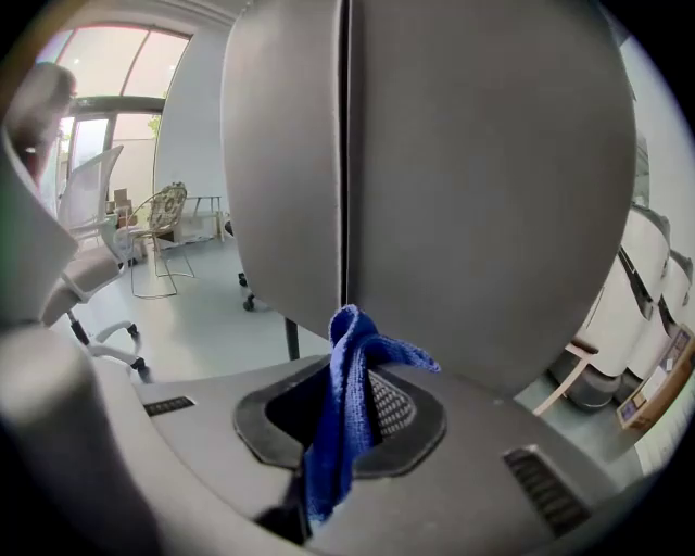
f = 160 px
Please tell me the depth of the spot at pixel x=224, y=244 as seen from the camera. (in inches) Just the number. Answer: 89.8
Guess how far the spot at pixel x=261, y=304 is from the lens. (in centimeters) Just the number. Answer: 97.9
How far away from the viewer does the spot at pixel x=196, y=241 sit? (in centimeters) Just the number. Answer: 233.8
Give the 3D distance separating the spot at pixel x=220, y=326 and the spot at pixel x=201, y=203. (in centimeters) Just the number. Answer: 336.9
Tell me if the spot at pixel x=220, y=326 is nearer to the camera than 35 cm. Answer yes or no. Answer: No
